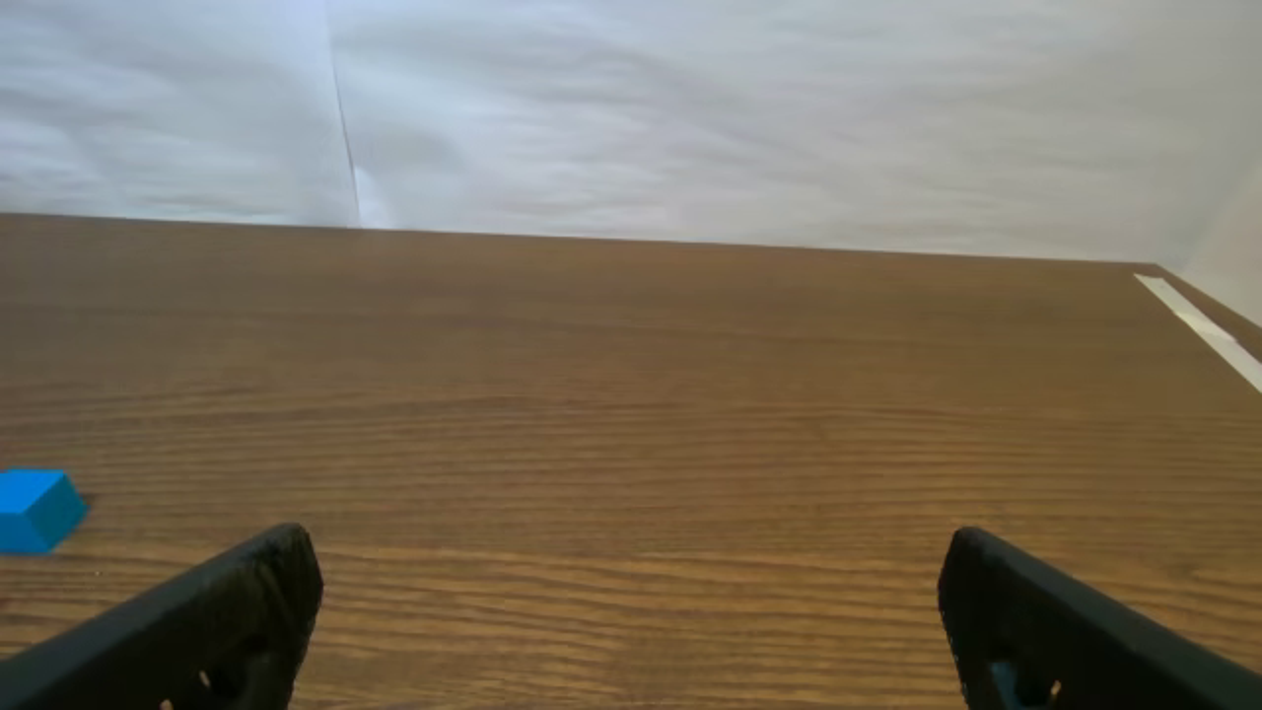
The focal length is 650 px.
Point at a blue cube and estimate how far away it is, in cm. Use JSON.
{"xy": [36, 507], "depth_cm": 28.7}
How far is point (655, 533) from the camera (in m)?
0.33
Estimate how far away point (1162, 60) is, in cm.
54.9
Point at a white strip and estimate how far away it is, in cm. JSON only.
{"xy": [1191, 318], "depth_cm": 56.9}
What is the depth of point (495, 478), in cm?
35.4
